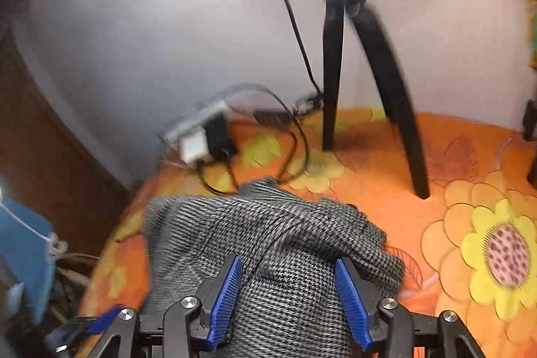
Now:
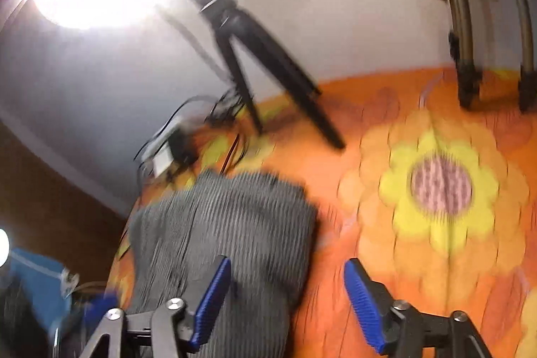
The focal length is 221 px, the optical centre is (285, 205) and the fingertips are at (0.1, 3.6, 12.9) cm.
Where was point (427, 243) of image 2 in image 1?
[492, 308]
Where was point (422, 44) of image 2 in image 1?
[503, 102]
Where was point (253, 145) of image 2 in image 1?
[315, 160]
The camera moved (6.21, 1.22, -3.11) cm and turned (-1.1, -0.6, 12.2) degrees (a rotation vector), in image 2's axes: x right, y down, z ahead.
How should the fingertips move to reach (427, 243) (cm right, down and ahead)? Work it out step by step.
Same point in image 1: (492, 308)
Lens distortion: too large to triangulate
Estimated depth ≈ 11.3 cm
Right of the camera ≈ 8.7 cm
Down from the camera ≈ 2.3 cm
Offset = (right, down, depth) - fingertips = (8.7, 2.3, 11.3) - (0.1, 3.6, 12.9) = (8.6, -1.3, -1.6) cm
Would the fingertips close on that exact spot? no
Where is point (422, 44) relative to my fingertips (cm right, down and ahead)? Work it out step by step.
Same point in image 1: (503, 102)
Lens distortion: too large to triangulate
Estimated depth ≈ 15.5 cm
Right of the camera ≈ 15.0 cm
Down from the camera ≈ -17.7 cm
Offset = (right, down, depth) - fingertips = (15.0, -17.7, 15.5) - (0.1, 3.6, 12.9) = (14.9, -21.3, 2.6) cm
Would the fingertips close on that exact spot? no
